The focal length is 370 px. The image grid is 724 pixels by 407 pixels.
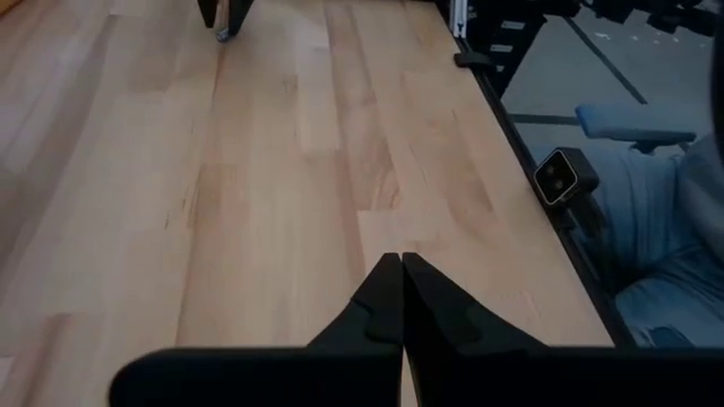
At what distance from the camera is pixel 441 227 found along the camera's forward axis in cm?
34.0

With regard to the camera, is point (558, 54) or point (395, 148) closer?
point (395, 148)

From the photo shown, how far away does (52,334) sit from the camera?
23.8 cm

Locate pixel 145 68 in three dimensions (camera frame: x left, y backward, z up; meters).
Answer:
(0.245, -0.406, 0.155)

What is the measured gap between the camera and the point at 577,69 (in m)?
2.246

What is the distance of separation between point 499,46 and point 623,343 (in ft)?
1.873

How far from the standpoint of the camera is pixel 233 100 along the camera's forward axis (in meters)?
0.398

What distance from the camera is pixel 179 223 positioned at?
30.0cm

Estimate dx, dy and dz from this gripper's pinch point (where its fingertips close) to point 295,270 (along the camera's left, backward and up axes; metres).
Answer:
(0.065, -0.182, -0.032)

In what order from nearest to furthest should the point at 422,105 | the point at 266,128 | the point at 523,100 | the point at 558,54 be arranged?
the point at 266,128 < the point at 422,105 < the point at 523,100 < the point at 558,54

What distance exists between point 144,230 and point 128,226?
0.042 ft

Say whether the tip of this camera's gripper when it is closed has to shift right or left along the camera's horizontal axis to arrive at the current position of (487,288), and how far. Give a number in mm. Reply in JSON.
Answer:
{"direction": "right", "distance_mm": 93}

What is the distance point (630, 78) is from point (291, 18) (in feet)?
8.359

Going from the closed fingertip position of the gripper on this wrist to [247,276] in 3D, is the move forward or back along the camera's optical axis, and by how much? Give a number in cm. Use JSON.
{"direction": "forward", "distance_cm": 17.4}

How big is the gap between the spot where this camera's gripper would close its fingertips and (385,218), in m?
0.227

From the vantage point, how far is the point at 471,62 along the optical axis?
0.506m

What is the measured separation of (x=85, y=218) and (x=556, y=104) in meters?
2.186

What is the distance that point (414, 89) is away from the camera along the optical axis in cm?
46.3

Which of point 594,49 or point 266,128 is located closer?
point 266,128

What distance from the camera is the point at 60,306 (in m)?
0.249

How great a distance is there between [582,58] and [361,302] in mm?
2845

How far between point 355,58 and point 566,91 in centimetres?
202.4

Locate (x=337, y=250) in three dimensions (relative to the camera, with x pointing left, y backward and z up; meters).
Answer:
(0.023, -0.309, -0.037)

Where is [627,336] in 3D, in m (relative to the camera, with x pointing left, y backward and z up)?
(-0.219, -0.302, -0.108)

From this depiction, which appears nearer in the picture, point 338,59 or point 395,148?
point 395,148

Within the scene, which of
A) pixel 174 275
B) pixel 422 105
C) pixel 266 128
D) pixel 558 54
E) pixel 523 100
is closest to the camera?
pixel 174 275

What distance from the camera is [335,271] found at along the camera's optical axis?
29.7 cm
